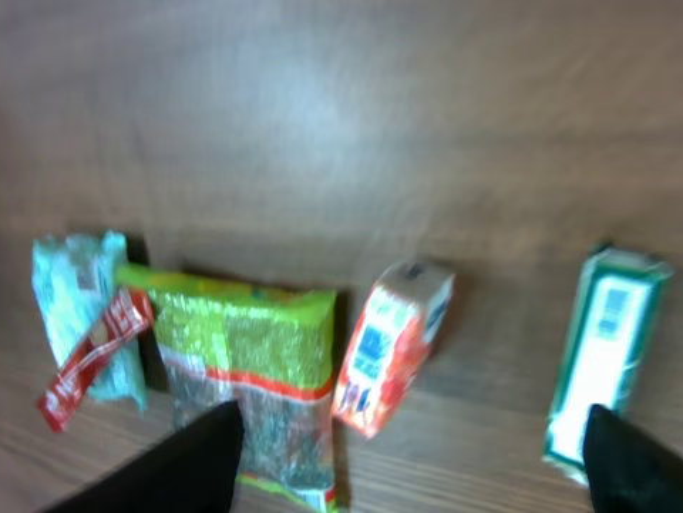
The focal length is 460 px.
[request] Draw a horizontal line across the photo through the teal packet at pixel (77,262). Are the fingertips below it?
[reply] Yes.
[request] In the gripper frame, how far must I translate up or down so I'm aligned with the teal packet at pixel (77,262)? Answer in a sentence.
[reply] It's 61 mm down.
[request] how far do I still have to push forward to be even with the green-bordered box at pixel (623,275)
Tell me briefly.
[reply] 82 mm from the fingertips.
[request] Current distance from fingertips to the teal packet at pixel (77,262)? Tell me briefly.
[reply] Approximately 311 mm.
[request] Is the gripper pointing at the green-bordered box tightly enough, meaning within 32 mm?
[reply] no
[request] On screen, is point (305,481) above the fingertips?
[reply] No.
